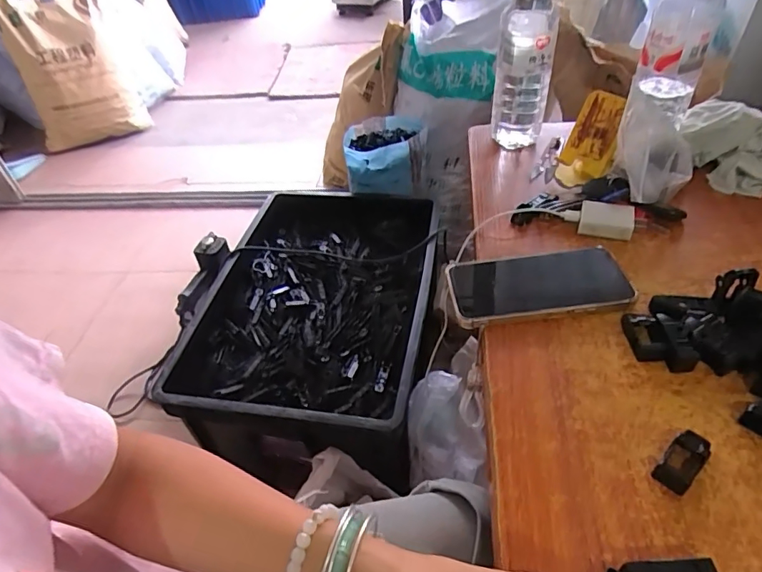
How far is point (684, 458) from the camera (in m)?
0.34
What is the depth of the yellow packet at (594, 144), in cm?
58.4
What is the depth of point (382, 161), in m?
1.13
